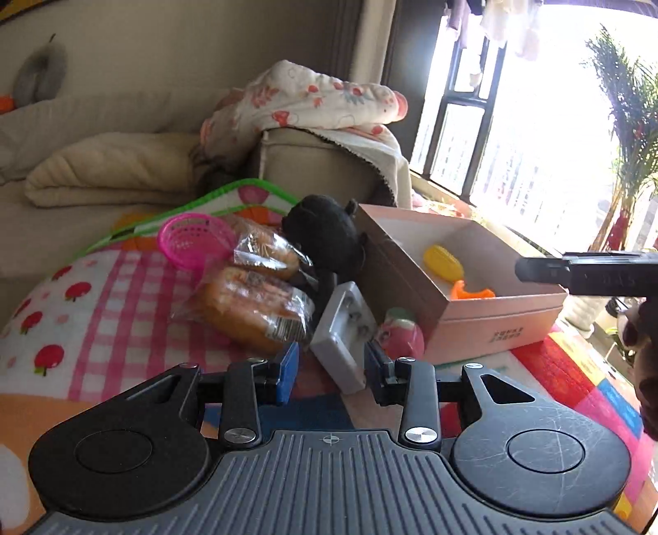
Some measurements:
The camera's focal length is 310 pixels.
> Can you tell how far the spot at pixel [464, 415] is from the camera in millimetres? Number only.
76
> Depth to the pink basket seen at [193, 240], please. In millimetres, please. Number only.
291
> Let me know the depth of the corn seen at [443, 261]. In millimetres, please. Number only.
376
> For the small pink toy seen at [401, 336] and the box seen at [494, 325], whose distance to the camera is larger?
box
> Is the black plush toy seen at [324, 234] at less than 200 mm from the camera? Return a boolean.
false
> does the spot at pixel [548, 201] exceed 1100 mm in distance from the camera
Return a boolean.
true
> What's the distance to the spot at pixel [534, 185] from the camera position in millimetres? Number only.
2005
> Quick one: depth of the spot at pixel [176, 154] in millimetres? Number only.
551
